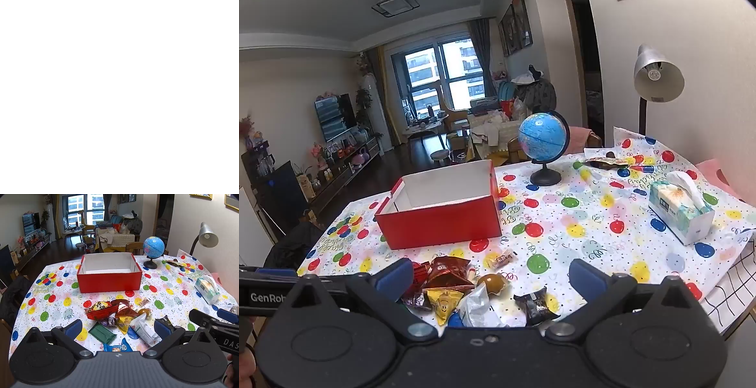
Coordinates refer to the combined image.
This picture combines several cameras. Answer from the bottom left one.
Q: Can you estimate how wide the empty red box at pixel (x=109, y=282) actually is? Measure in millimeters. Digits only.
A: 276
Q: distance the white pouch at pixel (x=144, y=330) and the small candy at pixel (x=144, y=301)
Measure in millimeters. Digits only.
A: 155
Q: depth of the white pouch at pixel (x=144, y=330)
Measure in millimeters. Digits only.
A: 328
